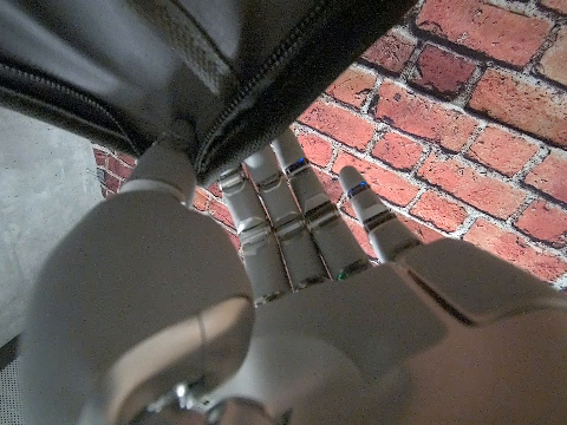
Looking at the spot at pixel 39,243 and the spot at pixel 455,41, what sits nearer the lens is the spot at pixel 455,41.
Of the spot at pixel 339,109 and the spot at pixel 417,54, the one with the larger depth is the spot at pixel 339,109.
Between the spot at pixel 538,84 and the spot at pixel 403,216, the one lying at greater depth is the spot at pixel 403,216.
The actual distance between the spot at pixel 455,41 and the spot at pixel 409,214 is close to 29.0 cm.
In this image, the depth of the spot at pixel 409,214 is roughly 57.0 cm.
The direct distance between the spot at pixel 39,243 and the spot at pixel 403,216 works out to 129.5 cm.
